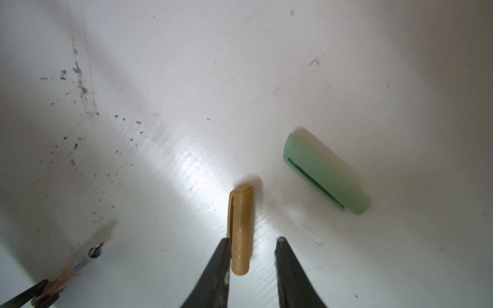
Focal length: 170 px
Input: Which direction, left or right from the camera's perspective, does the pale green cap at (325, 176) travel if someone pushes it directly toward the tan-brown cap at (240, 229)?
Output: Left.
Input: In a horizontally mirrored copy of this shot, the tan-brown cap at (240, 229) sits on which side of the pale green cap at (325, 176), right or left?
Output: Right.
